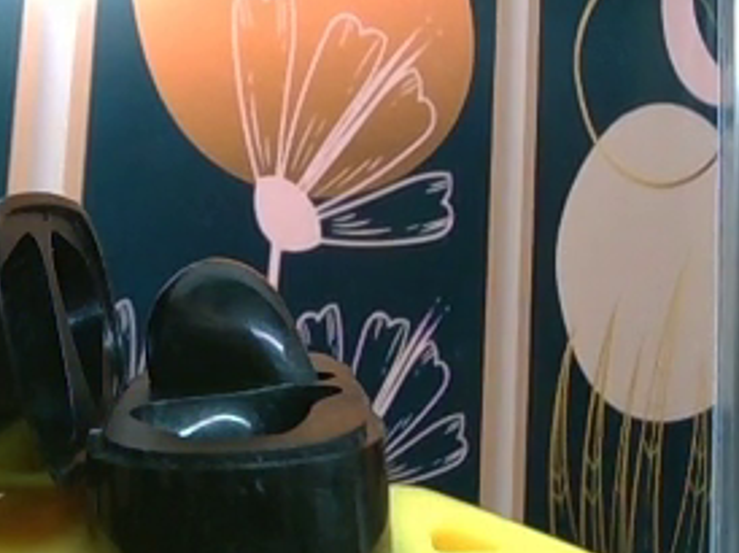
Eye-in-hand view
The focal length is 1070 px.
Q: For point (543,325) and point (438,530), how much farther from the camera is the first, in inches? Just the number.
A: 28.3
Q: For point (565,227) and point (22,57), how much farther from the camera is the first, in inches? Just the number.
A: 10.1
Q: For point (705,198) and point (101,117), how much farther from the camera is the first, in inches? Just the number.
A: 12.9
Q: Could you estimate how far point (378,90) is from the camera, in inches? Just the number.
A: 28.0
Q: Find the real distance, not the image one, between point (22,57) and point (438,530). (Unit: inches) Just the number.
A: 20.9
